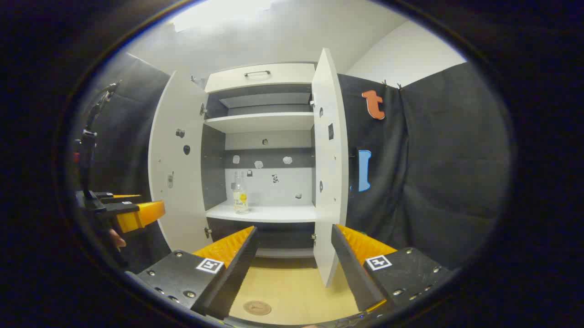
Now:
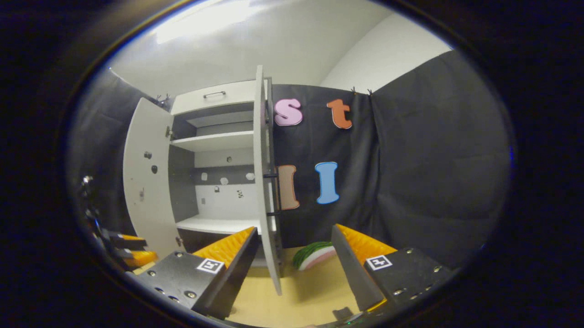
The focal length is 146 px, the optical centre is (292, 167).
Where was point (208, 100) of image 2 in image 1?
[250, 79]
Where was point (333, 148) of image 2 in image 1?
[367, 137]
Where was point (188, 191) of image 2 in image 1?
[217, 175]
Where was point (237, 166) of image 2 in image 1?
[274, 149]
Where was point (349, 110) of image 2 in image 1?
[382, 102]
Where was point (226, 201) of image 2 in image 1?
[260, 186]
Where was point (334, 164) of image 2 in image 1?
[368, 152]
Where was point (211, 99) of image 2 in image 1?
[253, 78]
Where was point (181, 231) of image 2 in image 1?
[210, 220]
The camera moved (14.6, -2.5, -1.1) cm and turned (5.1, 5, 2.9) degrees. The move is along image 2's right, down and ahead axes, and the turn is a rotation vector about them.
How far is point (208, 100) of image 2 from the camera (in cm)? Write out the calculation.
Match in image 1: (250, 79)
Lens distortion: too large to triangulate
Estimated depth ≈ 53.8 cm
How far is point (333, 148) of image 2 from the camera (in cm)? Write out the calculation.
Match in image 1: (367, 137)
Lens distortion: too large to triangulate
Estimated depth ≈ 95.6 cm
